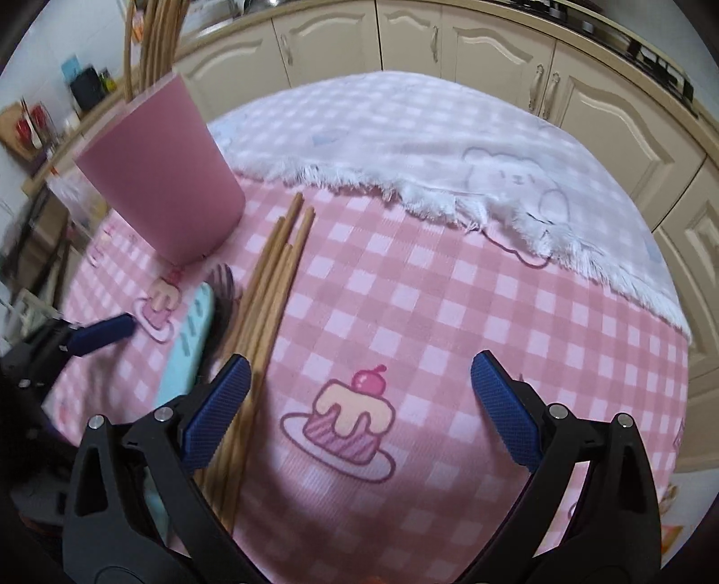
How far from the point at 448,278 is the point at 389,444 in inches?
3.32

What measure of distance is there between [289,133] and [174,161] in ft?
0.42

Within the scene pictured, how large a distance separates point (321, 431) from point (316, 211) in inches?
4.89

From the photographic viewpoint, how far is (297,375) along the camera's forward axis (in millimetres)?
122

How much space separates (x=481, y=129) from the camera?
0.19m

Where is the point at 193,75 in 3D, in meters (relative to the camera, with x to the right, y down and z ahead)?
(-0.612, -0.733, 0.665)

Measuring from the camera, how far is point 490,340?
118 mm

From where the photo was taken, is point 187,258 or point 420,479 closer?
point 420,479

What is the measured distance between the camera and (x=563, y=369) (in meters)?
0.10

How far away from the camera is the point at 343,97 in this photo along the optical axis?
0.24 meters

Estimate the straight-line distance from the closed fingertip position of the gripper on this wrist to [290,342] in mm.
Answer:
36

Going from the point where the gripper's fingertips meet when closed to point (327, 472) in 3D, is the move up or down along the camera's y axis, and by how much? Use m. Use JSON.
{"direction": "down", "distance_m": 0.049}

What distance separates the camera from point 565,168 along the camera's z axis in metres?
0.16

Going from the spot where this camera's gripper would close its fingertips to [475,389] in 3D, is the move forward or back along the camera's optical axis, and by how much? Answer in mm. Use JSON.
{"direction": "back", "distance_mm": 20}

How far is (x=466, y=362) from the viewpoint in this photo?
0.12 meters

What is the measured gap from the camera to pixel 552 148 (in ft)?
0.57

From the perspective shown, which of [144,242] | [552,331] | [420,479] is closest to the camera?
[420,479]

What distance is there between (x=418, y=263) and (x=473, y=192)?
0.06 meters

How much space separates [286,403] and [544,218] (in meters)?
0.17

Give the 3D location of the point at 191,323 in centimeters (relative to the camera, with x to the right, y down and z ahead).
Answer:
(-9.1, 2.5, 12.7)

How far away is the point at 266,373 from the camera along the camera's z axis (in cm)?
12.3

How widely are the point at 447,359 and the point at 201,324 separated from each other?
12.2 cm

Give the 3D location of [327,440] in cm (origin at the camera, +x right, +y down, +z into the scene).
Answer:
(-1.5, 7.2, 10.6)

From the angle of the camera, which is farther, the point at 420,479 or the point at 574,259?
the point at 574,259

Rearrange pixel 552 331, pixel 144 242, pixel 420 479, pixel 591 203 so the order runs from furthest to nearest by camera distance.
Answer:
pixel 144 242 → pixel 591 203 → pixel 552 331 → pixel 420 479

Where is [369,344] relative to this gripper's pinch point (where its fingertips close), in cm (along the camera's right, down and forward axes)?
(0.2, -0.6, -0.4)

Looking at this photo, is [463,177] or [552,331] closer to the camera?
[552,331]
